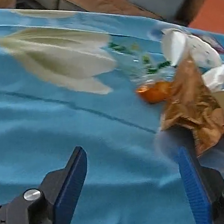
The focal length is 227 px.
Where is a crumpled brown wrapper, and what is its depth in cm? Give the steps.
Position in the image: (191, 102)
Opposite edges: (160, 122), (211, 93)
Size in the image = sqrt((211 - 160)**2 + (122 - 93)**2) = 59 px
Physical size ~ 5.7 cm
Depth = focal length * physical size / size in the image = 227 * 5.7 / 59 = 21.9 cm
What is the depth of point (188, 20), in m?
1.511
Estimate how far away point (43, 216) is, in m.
0.065
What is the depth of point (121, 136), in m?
0.190
